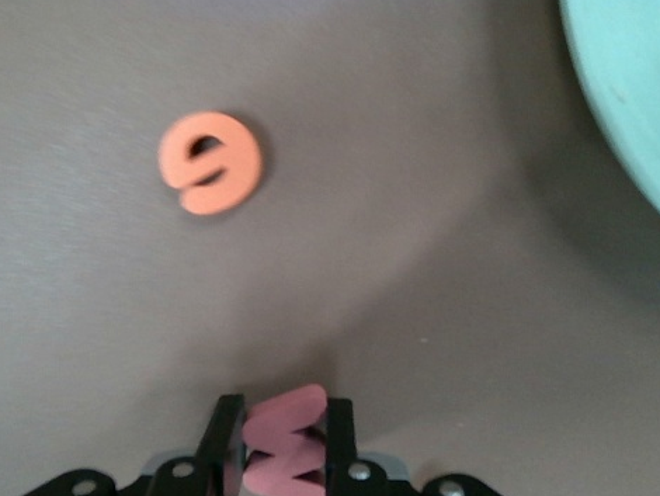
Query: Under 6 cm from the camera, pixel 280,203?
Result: no
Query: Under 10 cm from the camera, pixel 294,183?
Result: no
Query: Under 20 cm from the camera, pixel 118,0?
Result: yes
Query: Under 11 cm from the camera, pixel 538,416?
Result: no
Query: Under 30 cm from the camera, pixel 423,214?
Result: yes
